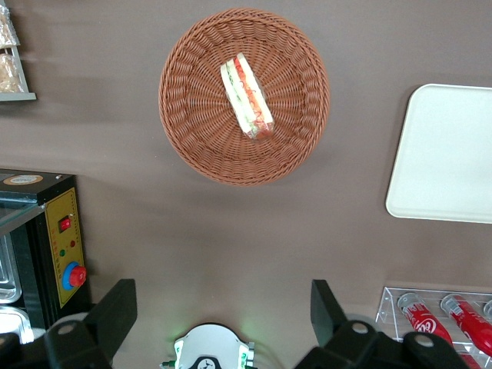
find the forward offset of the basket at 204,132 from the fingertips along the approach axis About 42.7 cm, forward only.
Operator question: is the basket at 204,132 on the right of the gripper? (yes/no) No
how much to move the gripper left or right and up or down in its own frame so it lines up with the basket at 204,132 Shift 6.9 cm to the left and 9.0 cm up.
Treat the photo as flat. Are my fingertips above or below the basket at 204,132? In the photo, the fingertips are below the basket at 204,132.
